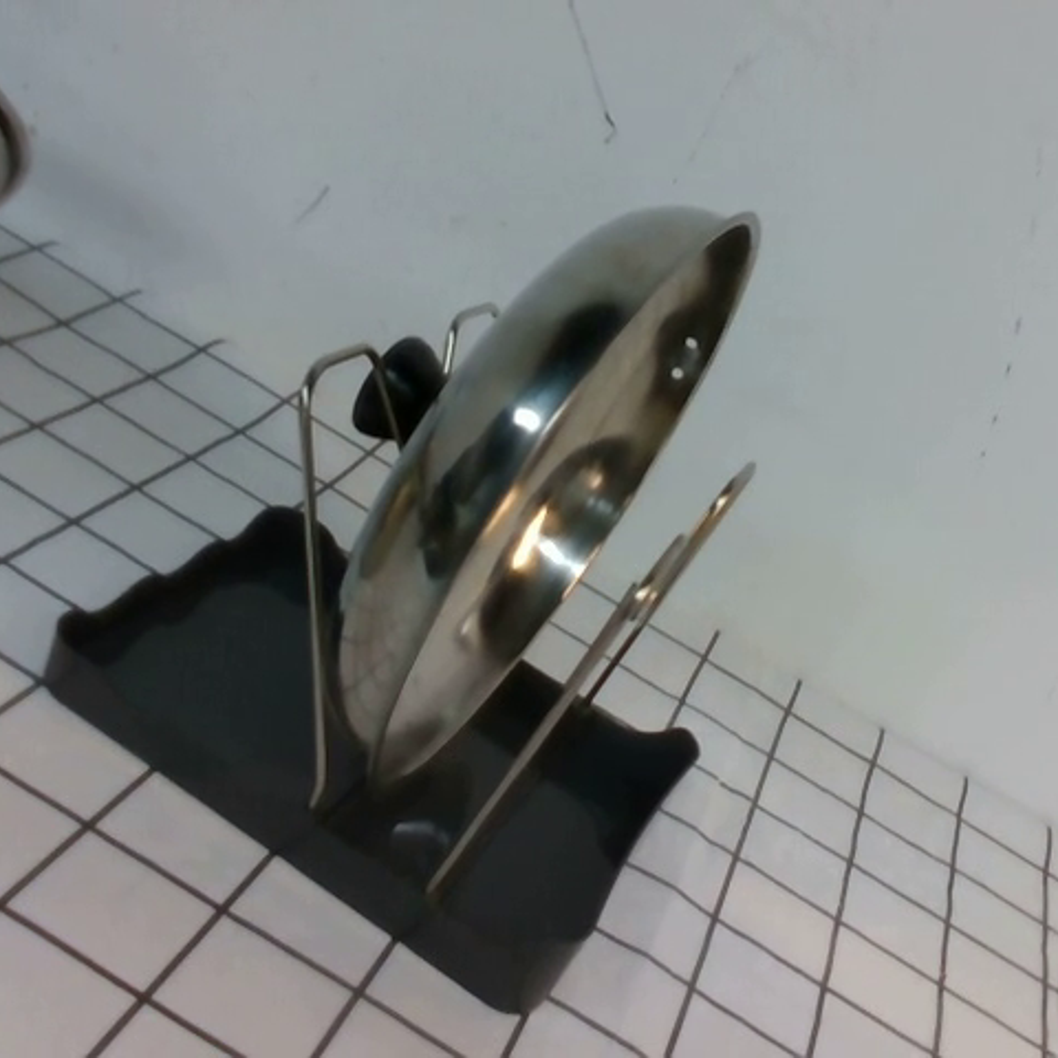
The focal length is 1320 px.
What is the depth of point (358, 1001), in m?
0.409
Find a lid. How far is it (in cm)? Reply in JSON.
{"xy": [505, 494], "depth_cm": 34.4}
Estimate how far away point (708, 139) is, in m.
0.590
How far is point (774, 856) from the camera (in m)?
0.561
